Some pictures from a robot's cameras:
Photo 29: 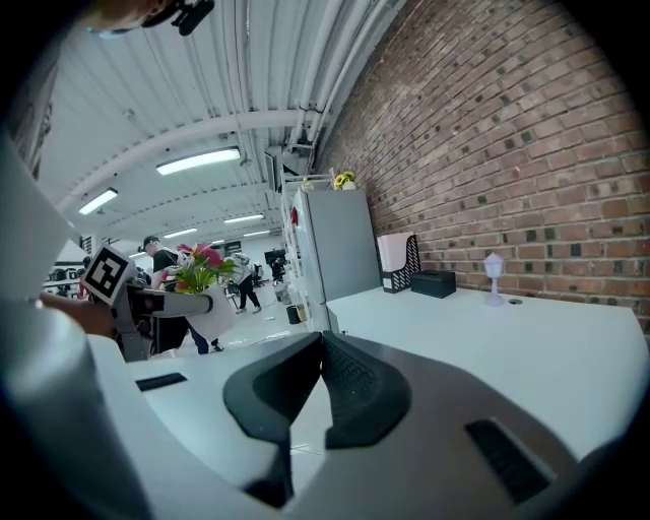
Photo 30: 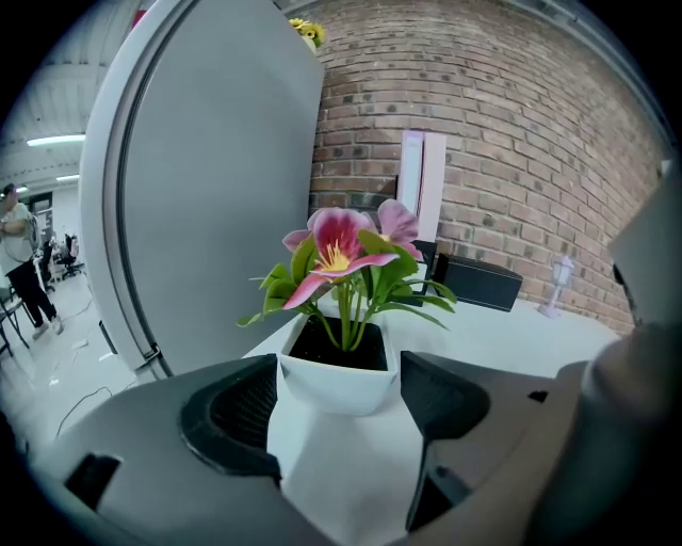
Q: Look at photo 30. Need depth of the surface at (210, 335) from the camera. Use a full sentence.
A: The z-distance from the camera to the surface at (210, 335) is 255 mm.
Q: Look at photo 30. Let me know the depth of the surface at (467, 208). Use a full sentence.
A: The depth of the surface at (467, 208) is 415 mm.
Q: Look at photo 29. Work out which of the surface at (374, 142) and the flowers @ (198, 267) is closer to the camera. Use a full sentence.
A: In the comparison between the surface at (374, 142) and the flowers @ (198, 267), the closer to the camera is the flowers @ (198, 267).
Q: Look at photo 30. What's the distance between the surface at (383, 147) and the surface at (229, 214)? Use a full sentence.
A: The estimated distance from the surface at (229, 214) to the surface at (383, 147) is 507 mm.
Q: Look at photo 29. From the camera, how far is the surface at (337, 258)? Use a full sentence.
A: Measured from the camera, the surface at (337, 258) is 1110 mm away.
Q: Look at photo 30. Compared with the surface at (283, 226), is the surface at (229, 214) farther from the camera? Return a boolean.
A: False
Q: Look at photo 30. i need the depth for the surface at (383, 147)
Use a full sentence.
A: The camera's distance to the surface at (383, 147) comes out to 450 mm.
